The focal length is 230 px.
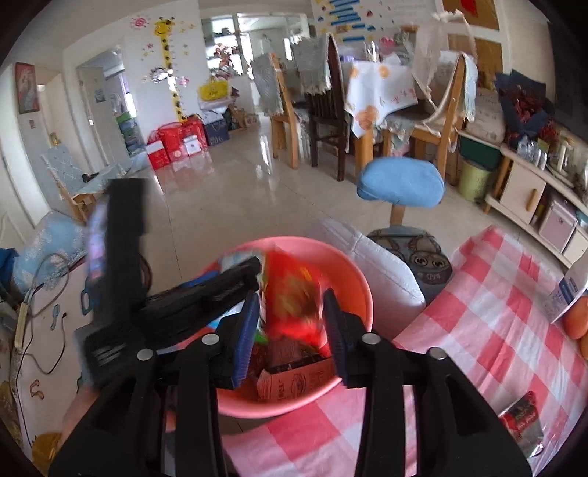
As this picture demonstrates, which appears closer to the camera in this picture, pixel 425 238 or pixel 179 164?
pixel 425 238

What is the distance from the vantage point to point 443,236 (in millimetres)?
948

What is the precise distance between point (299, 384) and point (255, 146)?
2.37m

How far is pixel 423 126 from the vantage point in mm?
959

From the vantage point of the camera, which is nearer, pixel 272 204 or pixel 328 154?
pixel 272 204

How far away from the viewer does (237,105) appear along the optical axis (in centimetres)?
279.1

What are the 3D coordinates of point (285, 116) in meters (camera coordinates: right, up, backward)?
(-0.034, 0.861, -1.406)

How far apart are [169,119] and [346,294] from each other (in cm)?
312.4

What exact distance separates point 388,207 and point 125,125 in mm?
4316

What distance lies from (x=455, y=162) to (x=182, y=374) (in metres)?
1.69

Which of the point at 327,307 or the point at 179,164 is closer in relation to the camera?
the point at 327,307

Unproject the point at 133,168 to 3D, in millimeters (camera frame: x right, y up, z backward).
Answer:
(-2405, 1077, -2705)

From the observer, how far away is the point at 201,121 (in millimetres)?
2411

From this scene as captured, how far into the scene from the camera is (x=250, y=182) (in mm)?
1601

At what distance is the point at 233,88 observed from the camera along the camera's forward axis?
2.47 metres

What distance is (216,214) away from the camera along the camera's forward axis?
1344 mm

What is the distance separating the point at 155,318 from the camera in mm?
92

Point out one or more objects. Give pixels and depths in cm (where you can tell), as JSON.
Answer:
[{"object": "red-and-white checked tablecloth", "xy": [478, 330]}, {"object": "red snack bag", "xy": [294, 294]}, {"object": "blue stool", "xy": [401, 184], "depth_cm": 53.3}]
